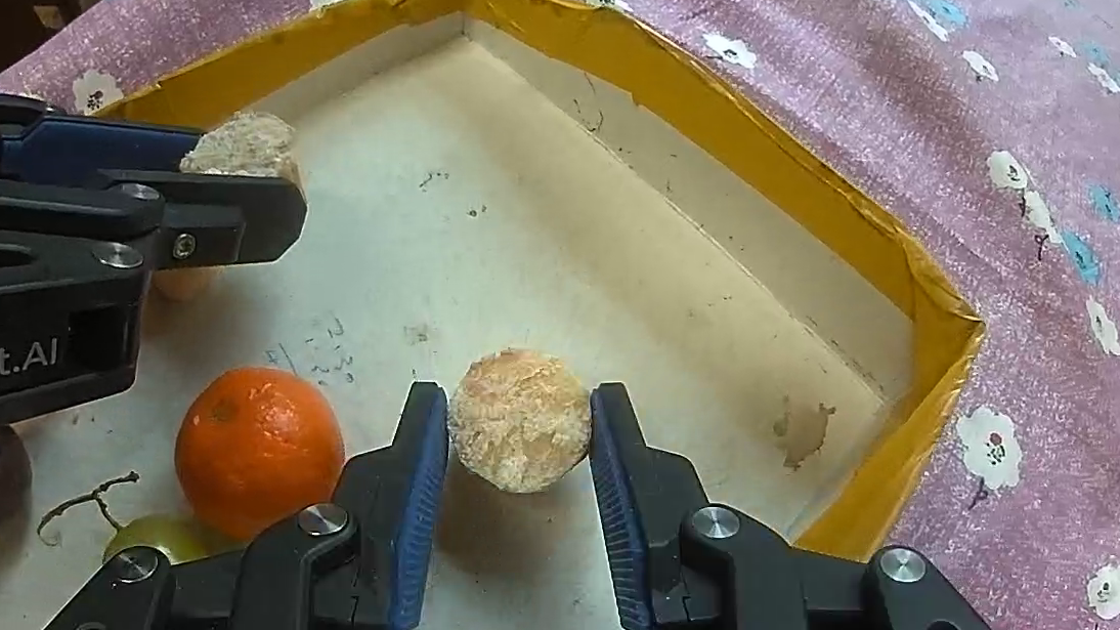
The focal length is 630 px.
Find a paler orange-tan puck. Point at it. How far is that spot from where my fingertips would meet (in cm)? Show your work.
Where the fingertips would meet: at (514, 413), depth ≈ 12.9 cm
Paler orange-tan puck: at (518, 423), depth ≈ 11.6 cm
Ahead = object depth - fingertip depth = 11.6 - 12.9 = -1.3 cm
Right of the fingertips ≈ 0.1 cm
Down from the fingertips ≈ -0.2 cm
Distance = sqrt(ahead^2 + right^2 + down^2) = sqrt((-1.3)^2 + 0.1^2 + (-0.2)^2) = 1.3 cm
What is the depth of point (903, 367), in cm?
12.5
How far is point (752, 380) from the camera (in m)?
0.142
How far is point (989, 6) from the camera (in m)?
0.255
